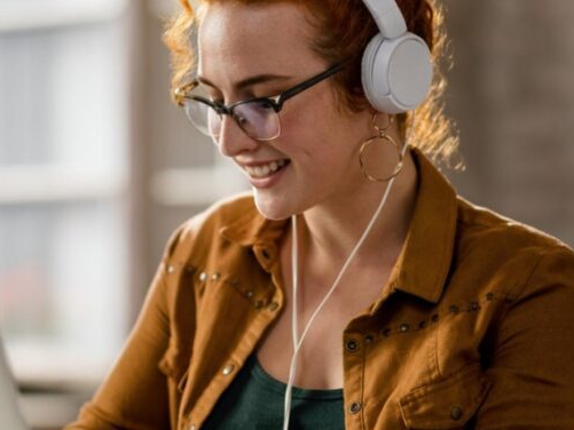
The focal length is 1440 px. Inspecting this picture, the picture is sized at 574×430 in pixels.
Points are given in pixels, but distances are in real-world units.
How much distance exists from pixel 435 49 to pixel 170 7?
83.8 inches

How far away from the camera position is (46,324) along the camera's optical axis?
162 inches

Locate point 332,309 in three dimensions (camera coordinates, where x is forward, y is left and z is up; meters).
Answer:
(1.76, -0.06, -0.11)

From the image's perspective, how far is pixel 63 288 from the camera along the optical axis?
13.5 feet

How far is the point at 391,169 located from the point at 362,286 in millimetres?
148

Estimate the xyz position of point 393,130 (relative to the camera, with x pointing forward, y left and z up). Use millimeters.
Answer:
(1825, -134, 106)

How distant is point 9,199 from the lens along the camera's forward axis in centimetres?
416

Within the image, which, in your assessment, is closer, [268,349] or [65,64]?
[268,349]

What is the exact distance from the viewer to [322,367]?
1.71m

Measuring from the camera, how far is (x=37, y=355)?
13.4ft

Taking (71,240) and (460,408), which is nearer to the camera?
(460,408)

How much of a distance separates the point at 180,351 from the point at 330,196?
294 millimetres

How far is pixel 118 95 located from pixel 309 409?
2.43 meters

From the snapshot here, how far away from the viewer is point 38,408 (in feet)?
13.0

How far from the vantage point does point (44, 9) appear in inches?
162

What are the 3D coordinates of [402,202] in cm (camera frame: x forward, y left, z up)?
(178, -14, 1)

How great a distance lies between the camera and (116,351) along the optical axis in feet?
13.1

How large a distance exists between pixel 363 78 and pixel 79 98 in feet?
8.11

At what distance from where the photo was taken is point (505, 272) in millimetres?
1609

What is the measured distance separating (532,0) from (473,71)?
0.99ft

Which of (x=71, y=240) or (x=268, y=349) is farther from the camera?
(x=71, y=240)
